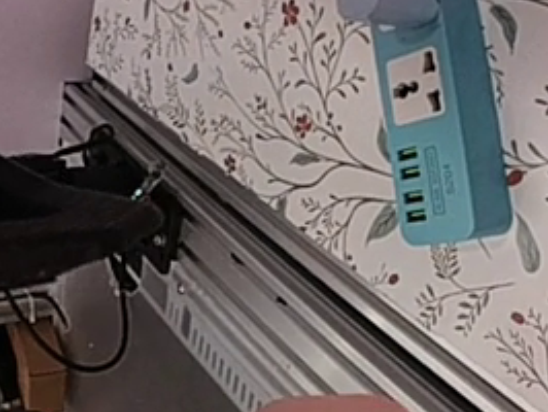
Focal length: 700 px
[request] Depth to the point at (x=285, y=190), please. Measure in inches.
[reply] 18.9 inches
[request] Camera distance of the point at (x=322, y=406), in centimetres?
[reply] 10.2 centimetres
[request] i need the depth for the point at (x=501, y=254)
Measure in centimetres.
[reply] 33.9 centimetres
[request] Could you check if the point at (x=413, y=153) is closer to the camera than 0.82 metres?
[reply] yes
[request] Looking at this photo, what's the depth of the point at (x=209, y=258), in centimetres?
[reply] 57.0 centimetres
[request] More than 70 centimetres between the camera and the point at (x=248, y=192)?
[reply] no
